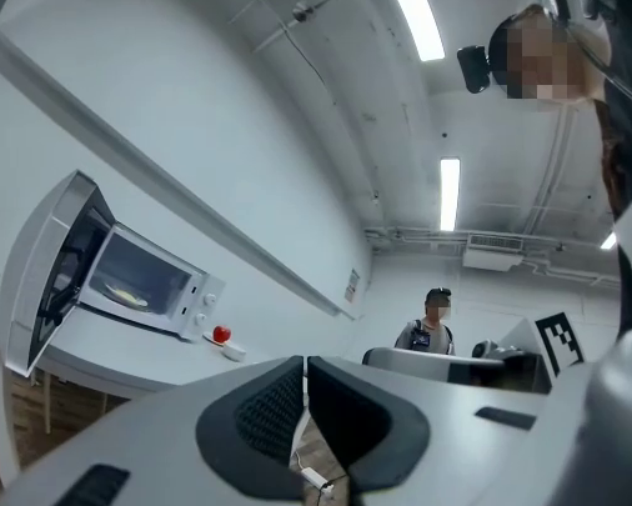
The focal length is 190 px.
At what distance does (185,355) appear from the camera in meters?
0.418

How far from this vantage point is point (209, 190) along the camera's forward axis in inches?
47.78

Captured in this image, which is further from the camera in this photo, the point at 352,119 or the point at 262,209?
the point at 352,119

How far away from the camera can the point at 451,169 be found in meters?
1.686

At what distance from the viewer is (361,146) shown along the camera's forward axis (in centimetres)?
226.9

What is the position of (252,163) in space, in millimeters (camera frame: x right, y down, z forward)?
(-531, -789, 1504)

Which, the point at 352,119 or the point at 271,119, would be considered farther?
the point at 352,119

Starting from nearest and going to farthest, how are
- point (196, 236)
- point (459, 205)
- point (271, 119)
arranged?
point (196, 236) < point (271, 119) < point (459, 205)

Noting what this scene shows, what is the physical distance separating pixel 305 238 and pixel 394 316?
2.541 meters

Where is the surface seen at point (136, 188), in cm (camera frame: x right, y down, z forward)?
(-113.6, -45.0, 88.7)

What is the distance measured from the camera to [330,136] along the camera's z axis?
7.273ft

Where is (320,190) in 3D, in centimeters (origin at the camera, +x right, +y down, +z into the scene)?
(6.2, -79.4, 235.2)

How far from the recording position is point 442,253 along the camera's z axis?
11.540 ft

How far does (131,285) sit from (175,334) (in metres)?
0.287

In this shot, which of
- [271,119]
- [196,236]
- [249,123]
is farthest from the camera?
[271,119]

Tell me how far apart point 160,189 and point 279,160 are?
43.57 inches

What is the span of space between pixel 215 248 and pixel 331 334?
8.048 ft

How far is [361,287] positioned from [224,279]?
2867mm

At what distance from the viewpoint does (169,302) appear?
0.538 metres

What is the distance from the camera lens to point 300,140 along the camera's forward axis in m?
1.984

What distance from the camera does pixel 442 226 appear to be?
244.2 centimetres

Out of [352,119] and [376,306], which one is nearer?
[352,119]

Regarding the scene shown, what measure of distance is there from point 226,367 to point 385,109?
2.663 meters
